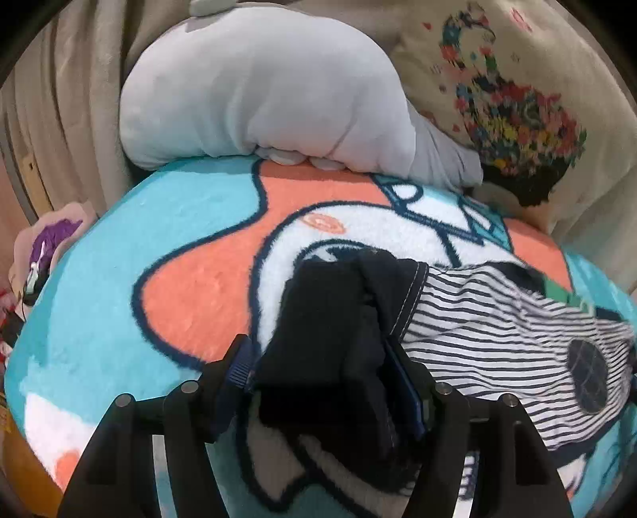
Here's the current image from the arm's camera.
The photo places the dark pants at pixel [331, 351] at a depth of 10.1 cm.
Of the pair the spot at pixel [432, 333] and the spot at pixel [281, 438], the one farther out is the spot at pixel [432, 333].
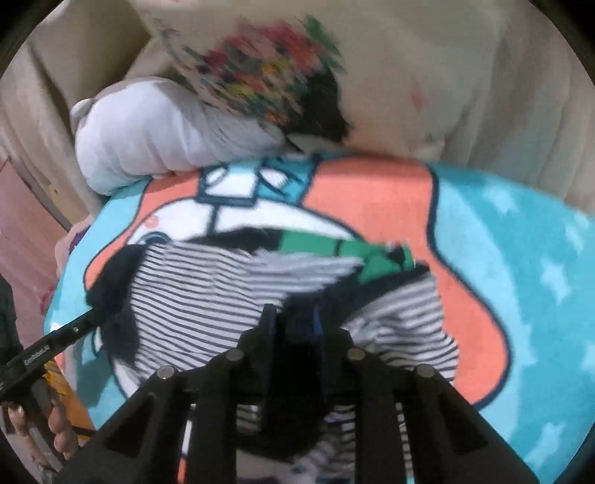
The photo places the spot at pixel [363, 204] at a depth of 20.9 cm.
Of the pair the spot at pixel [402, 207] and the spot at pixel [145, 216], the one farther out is the spot at pixel [145, 216].
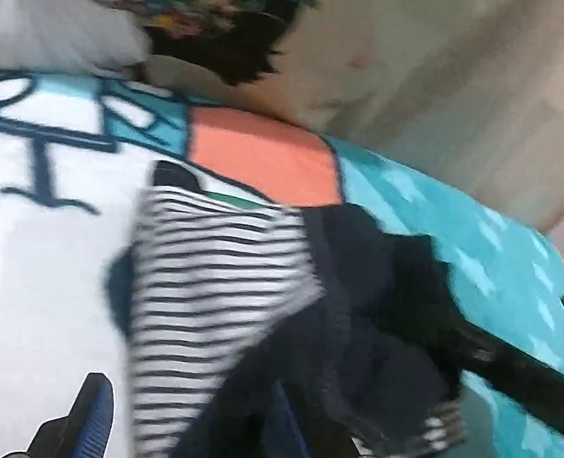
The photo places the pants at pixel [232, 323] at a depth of 16.6 cm.
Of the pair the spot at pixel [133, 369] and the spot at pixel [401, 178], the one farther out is the spot at pixel [401, 178].
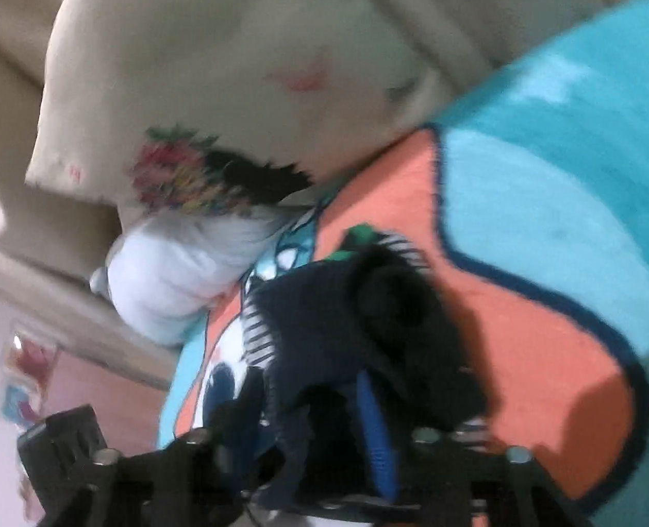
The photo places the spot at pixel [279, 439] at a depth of 11.9 cm.
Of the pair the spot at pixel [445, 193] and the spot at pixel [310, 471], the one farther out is the spot at pixel [445, 193].
